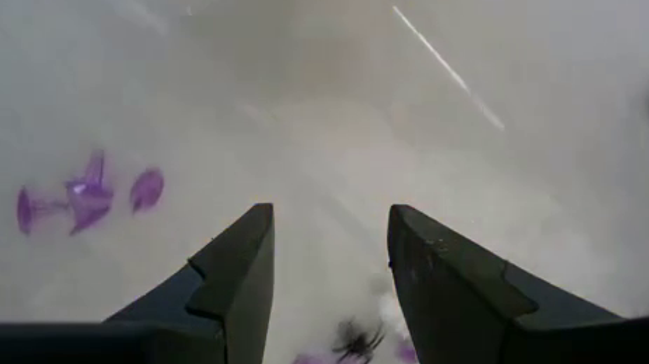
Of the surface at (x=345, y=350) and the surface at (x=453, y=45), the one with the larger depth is the surface at (x=345, y=350).
